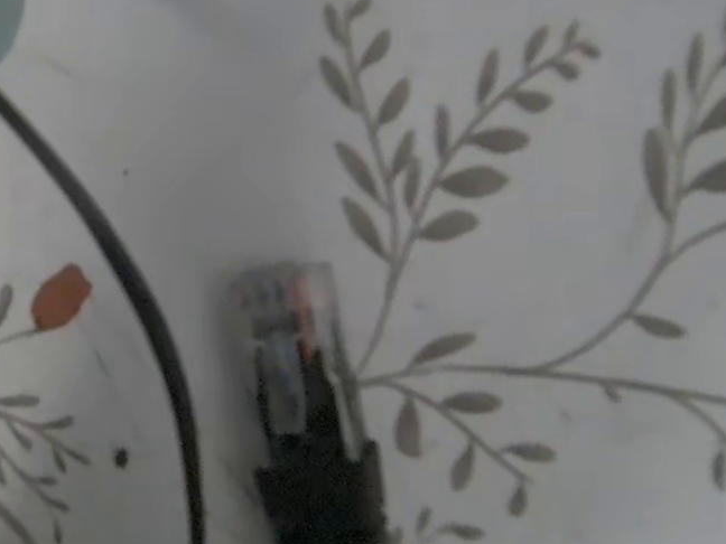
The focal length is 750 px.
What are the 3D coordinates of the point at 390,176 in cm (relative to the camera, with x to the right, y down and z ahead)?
(0.2, -1.1, 10.2)

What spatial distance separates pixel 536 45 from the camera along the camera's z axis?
108 millimetres

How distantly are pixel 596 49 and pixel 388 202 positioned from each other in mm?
31

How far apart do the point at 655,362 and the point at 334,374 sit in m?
0.044

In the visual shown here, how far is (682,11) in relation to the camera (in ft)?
0.379

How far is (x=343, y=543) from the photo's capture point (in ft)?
0.330

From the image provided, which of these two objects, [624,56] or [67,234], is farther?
[624,56]

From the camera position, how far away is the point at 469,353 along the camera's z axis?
0.355ft

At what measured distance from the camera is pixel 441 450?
0.108 metres

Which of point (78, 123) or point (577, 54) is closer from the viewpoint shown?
point (78, 123)

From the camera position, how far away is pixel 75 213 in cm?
8.7

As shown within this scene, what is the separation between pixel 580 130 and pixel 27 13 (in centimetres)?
7.1

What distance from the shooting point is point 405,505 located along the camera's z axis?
106 millimetres

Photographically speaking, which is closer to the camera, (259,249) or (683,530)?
(259,249)

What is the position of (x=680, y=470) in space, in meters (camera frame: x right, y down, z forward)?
(0.040, 0.026, 0.121)

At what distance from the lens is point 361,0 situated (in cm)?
9.9

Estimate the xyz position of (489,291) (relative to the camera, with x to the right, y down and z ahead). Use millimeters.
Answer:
(14, 3, 108)

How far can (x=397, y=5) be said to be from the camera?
10.1cm

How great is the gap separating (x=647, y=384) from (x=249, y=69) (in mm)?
66

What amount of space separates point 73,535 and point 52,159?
4.5cm

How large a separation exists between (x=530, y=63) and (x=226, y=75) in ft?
0.126
